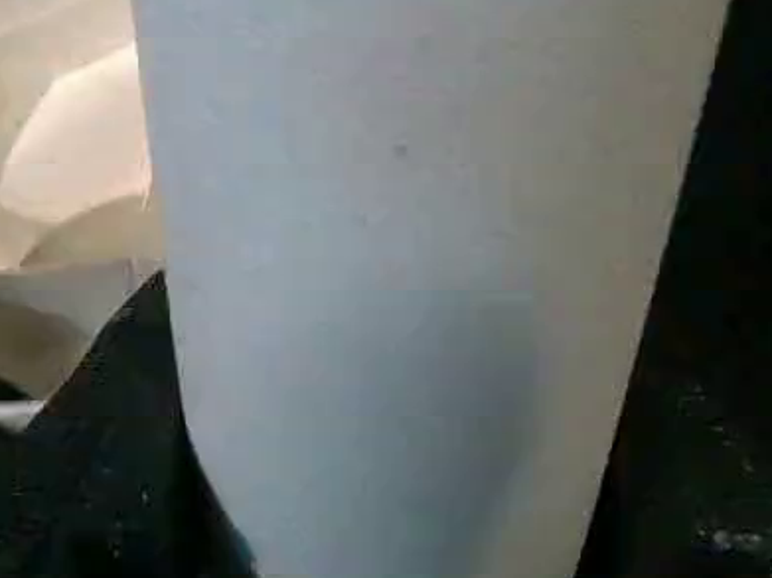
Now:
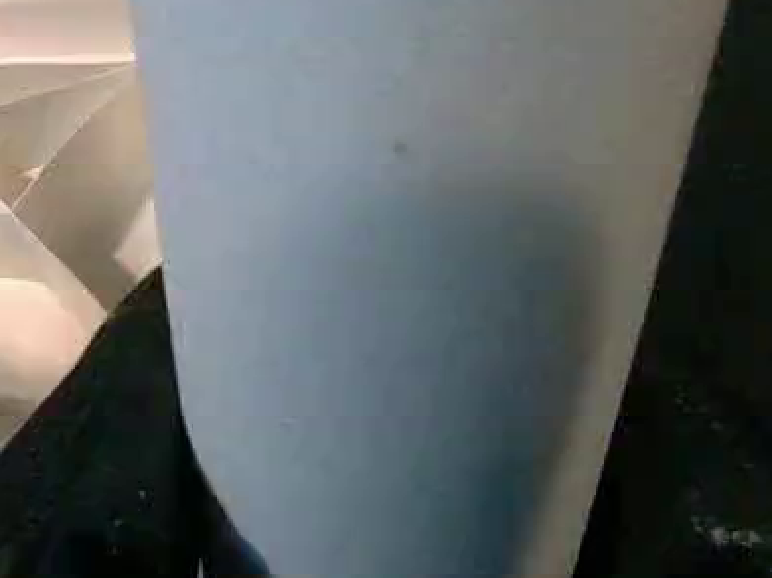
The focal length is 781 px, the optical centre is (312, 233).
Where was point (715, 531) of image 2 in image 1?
on the gripper
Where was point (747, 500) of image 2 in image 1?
on the gripper
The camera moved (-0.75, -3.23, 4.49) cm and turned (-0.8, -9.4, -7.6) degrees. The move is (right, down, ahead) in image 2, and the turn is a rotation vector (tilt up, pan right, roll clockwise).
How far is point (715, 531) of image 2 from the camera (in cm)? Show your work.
Same point in image 1: it moves with the camera, so can't triangulate
Depth ≈ 6.2 cm
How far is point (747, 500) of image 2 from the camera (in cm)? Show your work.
Same point in image 1: it moves with the camera, so can't triangulate
Depth ≈ 6.3 cm
